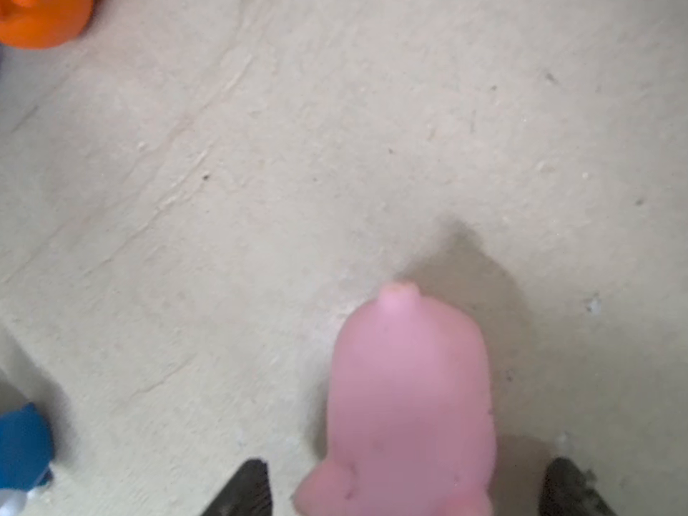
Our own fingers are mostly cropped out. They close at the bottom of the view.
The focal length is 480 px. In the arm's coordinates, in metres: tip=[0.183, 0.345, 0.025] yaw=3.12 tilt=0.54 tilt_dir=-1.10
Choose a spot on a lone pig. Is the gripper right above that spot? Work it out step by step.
Lone pig: pixel (412, 390)
Where the gripper would land: (402, 494)
Error right in the image ≈ 0.005 m
Error up in the image ≈ 0.023 m
Image right, in the arm's axes = (cos(yaw), sin(yaw)) = (cos(3.12), sin(3.12)) = (-1.000, 0.022)
Image up, in the arm's axes = (-sin(yaw), cos(yaw)) = (-0.022, -1.000)
Move = error right × image right + error up × image up = 0.005 × (-1.000, 0.022) + 0.023 × (-0.022, -1.000) = (-0.006, -0.023) m
New position = tip + move = (0.183, 0.345) + (-0.006, -0.023) = (0.177, 0.322) m
Distance to move = √((-0.006)² + (-0.023)²) = 0.024 m
Lined up (within 0.02 m)? 0.024 ≥ 0.02, so no
